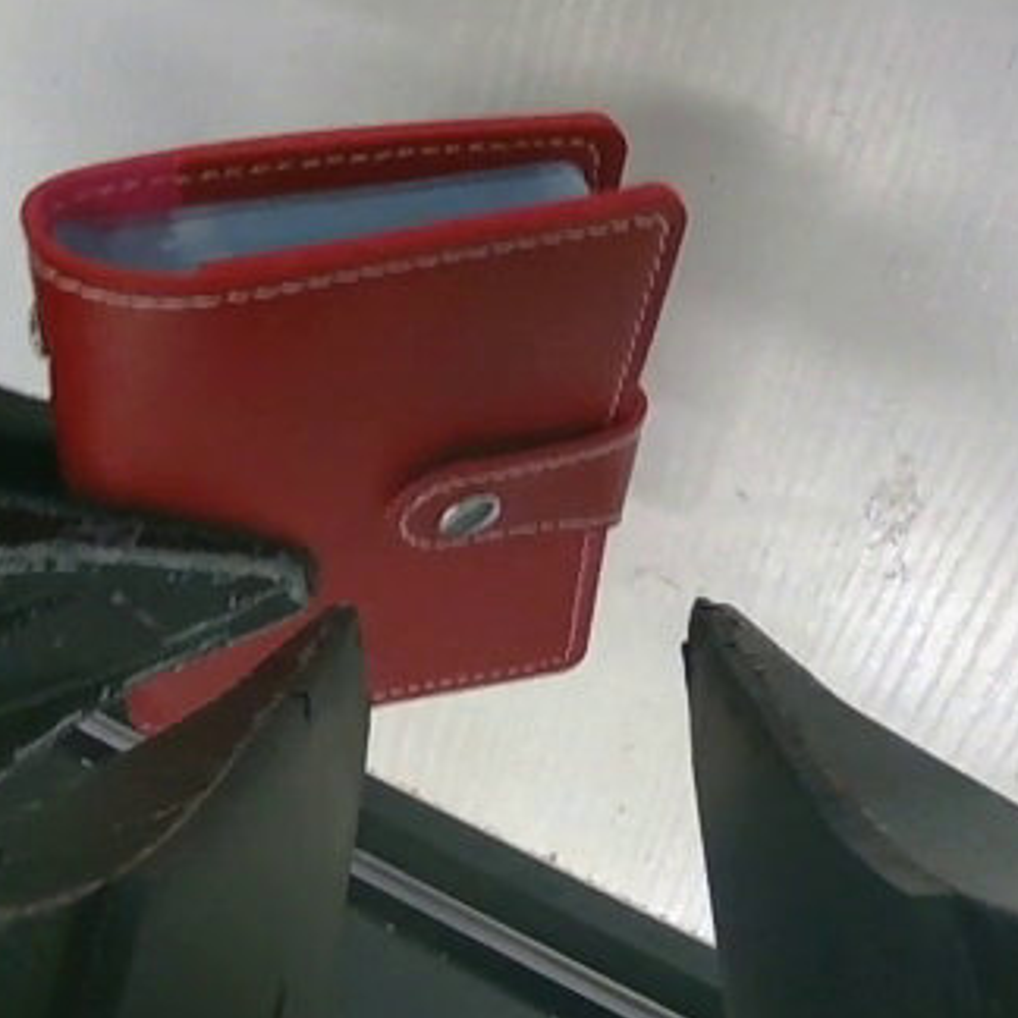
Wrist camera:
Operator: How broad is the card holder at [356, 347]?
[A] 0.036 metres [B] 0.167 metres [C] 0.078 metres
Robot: C
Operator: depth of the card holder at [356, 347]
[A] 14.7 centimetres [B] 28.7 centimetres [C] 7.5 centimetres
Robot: A
